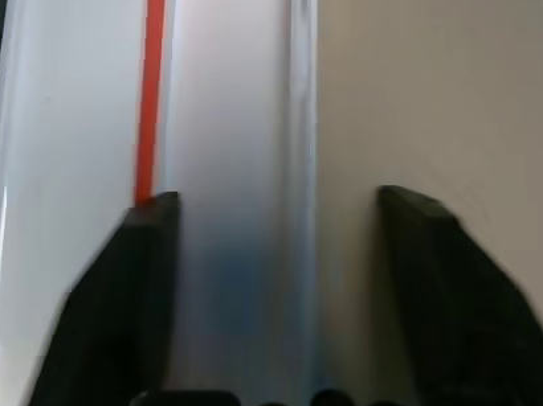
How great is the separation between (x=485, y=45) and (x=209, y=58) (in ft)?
0.22

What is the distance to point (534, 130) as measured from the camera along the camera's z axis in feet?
0.40

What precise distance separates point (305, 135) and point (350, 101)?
0.047 feet

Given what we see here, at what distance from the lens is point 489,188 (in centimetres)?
12.1

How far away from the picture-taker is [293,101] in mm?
128

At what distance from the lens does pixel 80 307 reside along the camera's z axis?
0.256 ft

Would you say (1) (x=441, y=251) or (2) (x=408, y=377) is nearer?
(1) (x=441, y=251)

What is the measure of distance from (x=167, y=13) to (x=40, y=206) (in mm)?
61

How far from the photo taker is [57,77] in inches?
5.41

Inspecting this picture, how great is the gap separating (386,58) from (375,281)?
5.4 centimetres

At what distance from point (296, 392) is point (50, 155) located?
0.09 metres

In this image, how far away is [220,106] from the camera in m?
0.13

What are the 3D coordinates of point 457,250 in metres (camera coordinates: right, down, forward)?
(0.031, 0.008, 0.090)

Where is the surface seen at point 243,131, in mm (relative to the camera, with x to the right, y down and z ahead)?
(-7, -18, 130)

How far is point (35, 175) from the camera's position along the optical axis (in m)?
0.13

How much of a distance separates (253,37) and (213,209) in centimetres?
4.6

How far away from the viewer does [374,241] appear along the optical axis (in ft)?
0.40

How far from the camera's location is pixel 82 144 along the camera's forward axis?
5.25 inches

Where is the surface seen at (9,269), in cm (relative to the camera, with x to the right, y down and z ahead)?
(-6.6, 1.7, 12.8)

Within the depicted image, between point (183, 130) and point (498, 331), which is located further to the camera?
point (183, 130)

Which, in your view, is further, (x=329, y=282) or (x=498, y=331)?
(x=329, y=282)
